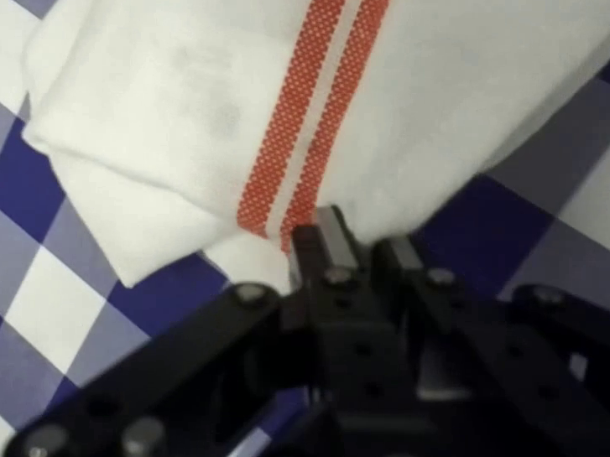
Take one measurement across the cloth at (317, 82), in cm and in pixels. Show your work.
True span ≈ 16.0 cm
Endpoints: (26, 82), (583, 82)
Span in the image = 583 - 26 = 557 px
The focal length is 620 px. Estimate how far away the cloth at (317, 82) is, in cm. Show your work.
Depth = focal length × true span / span in the image = 620 × 16.0 / 557 = 17.8 cm
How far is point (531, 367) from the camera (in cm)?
9.5
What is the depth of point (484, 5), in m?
0.150
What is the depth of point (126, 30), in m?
0.181
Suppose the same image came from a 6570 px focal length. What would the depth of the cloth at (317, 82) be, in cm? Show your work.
Depth = focal length × true span / span in the image = 6570 × 16.0 / 557 = 188.7 cm
